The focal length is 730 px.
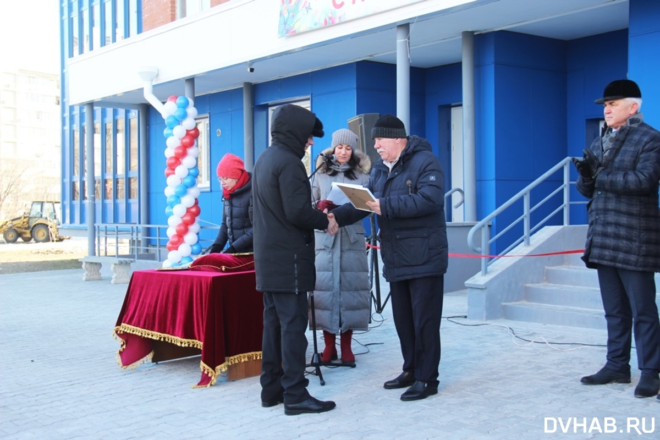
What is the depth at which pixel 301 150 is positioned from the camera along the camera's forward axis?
16.1 ft

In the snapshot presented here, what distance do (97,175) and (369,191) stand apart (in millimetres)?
17530

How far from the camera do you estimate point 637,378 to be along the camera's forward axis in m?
5.24

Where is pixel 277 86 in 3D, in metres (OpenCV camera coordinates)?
(-1.04, -2.65, 14.39)

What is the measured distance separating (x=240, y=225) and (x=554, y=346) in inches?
118

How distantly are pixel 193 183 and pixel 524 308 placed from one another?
556 centimetres

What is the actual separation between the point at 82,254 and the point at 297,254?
21.0 meters

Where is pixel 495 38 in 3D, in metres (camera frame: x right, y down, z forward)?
(2.42, -2.64, 10.58)

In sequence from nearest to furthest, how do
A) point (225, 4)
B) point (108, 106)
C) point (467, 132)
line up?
point (467, 132), point (225, 4), point (108, 106)

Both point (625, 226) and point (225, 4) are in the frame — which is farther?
point (225, 4)

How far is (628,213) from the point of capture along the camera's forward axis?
4.86 m

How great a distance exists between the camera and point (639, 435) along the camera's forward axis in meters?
4.00

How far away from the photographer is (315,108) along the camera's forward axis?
13.4 m

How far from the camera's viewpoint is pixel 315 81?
44.1 ft

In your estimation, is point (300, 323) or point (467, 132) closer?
point (300, 323)

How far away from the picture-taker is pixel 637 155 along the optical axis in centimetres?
480

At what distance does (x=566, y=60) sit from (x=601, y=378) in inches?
293

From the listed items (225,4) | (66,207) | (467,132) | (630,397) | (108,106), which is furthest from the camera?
(66,207)

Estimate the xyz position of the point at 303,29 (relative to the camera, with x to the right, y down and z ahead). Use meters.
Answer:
(-0.39, -2.86, 10.91)

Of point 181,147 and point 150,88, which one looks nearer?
point 181,147

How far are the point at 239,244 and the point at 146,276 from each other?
33.0 inches

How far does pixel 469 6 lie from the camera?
882cm

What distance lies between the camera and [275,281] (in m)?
4.68
